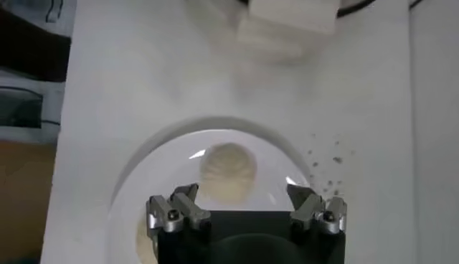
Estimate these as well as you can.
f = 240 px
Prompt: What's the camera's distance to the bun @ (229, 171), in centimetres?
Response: Around 34.5 centimetres.

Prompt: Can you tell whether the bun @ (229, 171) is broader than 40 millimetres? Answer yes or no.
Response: yes

